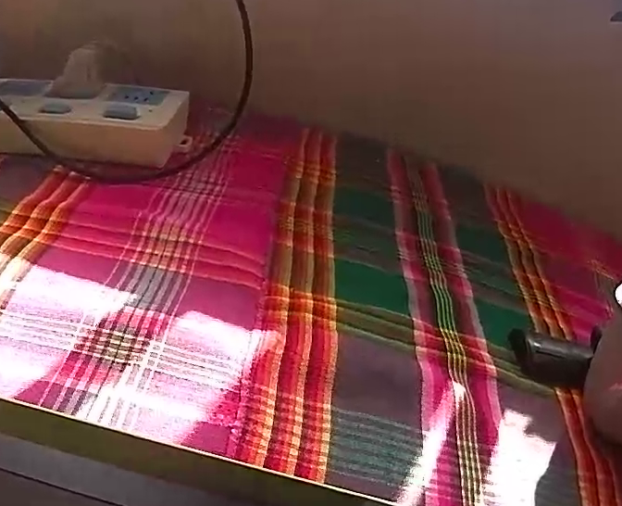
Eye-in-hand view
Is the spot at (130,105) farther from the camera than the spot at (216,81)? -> no
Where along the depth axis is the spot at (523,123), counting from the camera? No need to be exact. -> 41 cm
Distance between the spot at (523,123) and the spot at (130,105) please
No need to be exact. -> 28 cm
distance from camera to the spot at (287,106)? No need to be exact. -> 43 cm
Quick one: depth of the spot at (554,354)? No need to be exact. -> 26 cm
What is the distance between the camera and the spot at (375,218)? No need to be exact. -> 33 cm
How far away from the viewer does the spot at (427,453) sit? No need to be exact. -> 19 cm
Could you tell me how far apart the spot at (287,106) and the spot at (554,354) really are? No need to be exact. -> 26 cm
